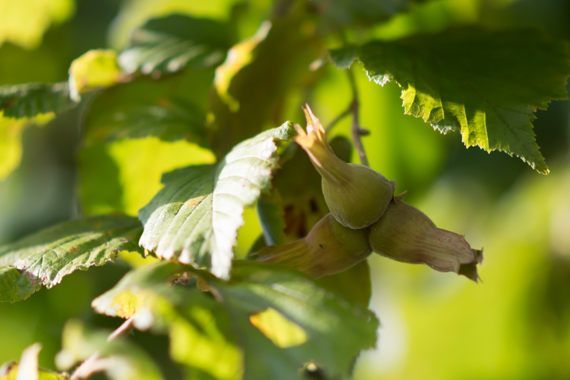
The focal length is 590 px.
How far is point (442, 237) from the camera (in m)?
0.159
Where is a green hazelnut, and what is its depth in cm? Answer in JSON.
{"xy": [321, 249], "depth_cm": 16.7}
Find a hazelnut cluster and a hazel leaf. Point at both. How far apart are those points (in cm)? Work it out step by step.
Hazelnut cluster: pixel (365, 221), depth ~ 16.0 cm
Hazel leaf: pixel (210, 204), depth ~ 15.6 cm
Offset across the image ~ 4.2 cm
Depth offset = 16.0 - 15.6 = 0.4 cm
Straight-line distance = sqrt(offset across the image**2 + depth offset**2) = sqrt(4.2**2 + 0.4**2) = 4.2 cm
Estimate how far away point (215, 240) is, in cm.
14.3
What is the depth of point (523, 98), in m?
0.183
